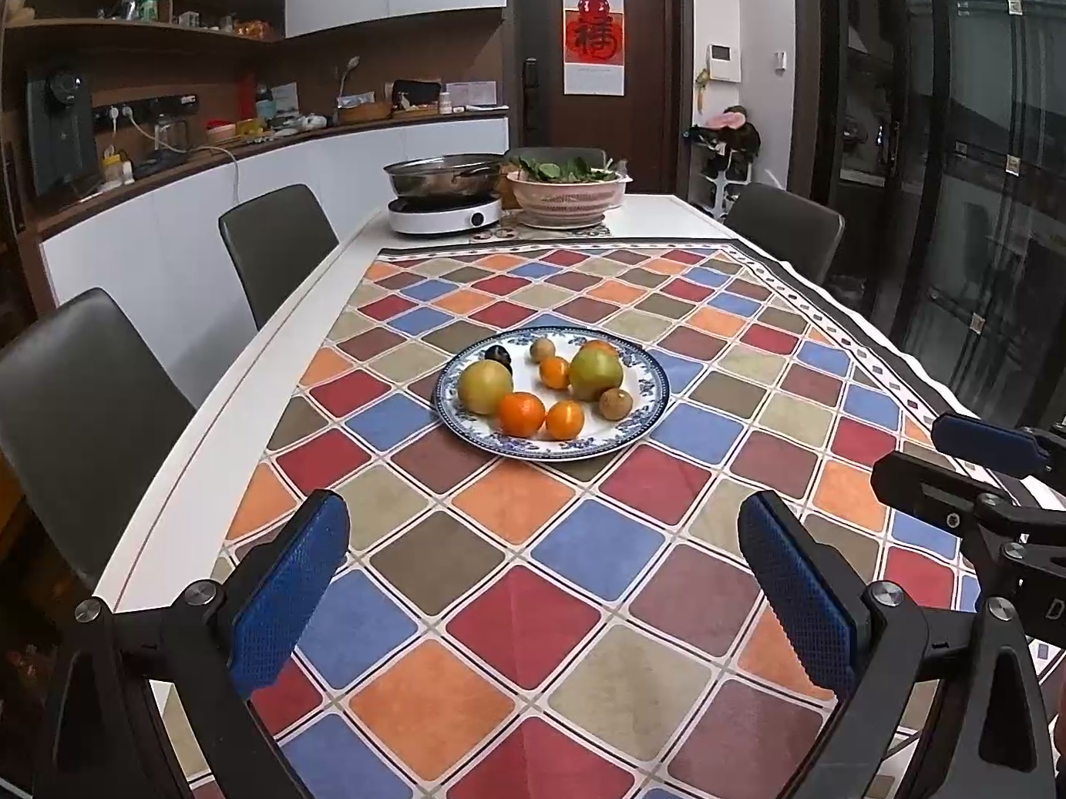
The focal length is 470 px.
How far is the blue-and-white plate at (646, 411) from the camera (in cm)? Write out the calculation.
Actual size ≈ 21.7 cm
Edges: (432, 393), (670, 393)
Size in pixels = 670 - 432 = 238 px
Distance from the camera = focal length × actual size / size in pixels = 470 × 21.7 / 238 = 42.9 cm
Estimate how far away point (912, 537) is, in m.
0.26
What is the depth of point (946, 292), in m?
1.10
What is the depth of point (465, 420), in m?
0.40
